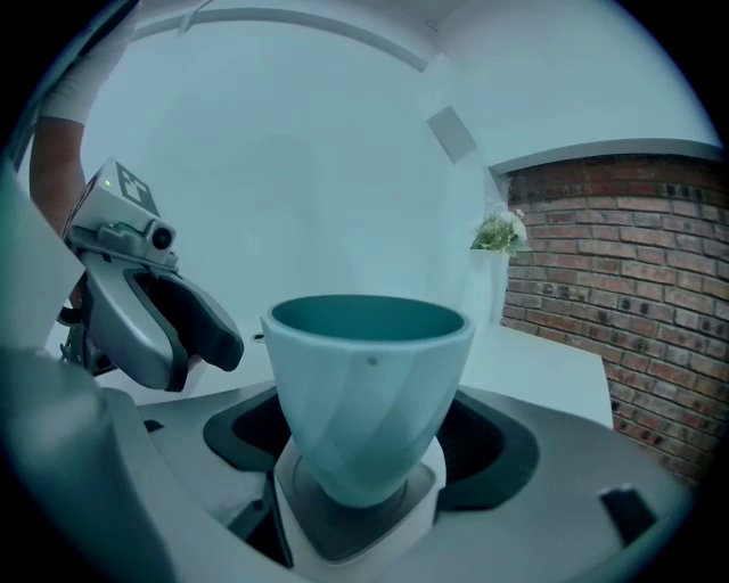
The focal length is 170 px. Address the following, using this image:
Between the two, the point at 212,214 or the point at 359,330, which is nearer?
the point at 359,330

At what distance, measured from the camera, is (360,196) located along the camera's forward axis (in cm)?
48.9

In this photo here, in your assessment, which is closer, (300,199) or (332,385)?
(332,385)

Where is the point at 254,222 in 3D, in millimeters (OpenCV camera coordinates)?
(-286, -182, 380)

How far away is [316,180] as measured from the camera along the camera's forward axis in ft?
1.397

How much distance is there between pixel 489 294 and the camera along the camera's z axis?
408mm

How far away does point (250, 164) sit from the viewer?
342mm

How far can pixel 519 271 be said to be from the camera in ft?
1.909

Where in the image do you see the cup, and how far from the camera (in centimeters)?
[366,387], 4.9 centimeters

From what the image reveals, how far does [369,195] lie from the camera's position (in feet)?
1.640

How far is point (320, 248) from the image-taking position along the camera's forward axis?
0.465m

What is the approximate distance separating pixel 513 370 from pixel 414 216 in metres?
0.551

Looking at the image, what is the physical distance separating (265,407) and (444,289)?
75.6cm

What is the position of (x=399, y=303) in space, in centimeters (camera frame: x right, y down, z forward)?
(2.1, 0.7, 10.6)

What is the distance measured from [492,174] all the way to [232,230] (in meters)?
0.957

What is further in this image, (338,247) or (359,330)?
(338,247)

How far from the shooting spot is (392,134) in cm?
49.3

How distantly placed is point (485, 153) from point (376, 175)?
0.511 meters
